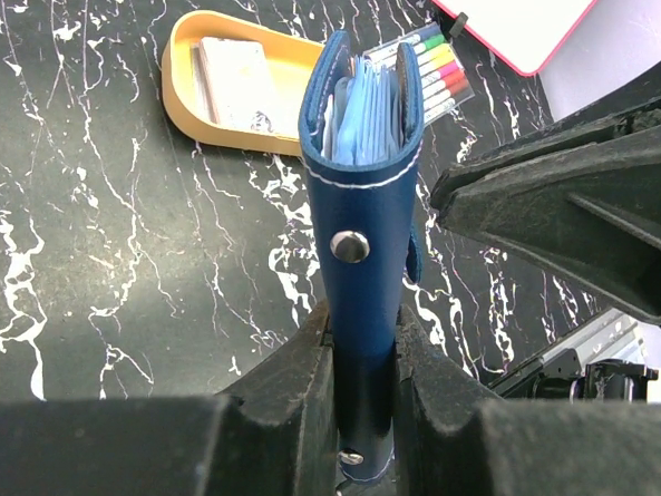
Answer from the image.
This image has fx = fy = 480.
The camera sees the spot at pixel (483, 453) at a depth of 34mm.
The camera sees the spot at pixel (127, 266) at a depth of 369mm.
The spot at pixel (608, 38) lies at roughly 667mm from the camera.
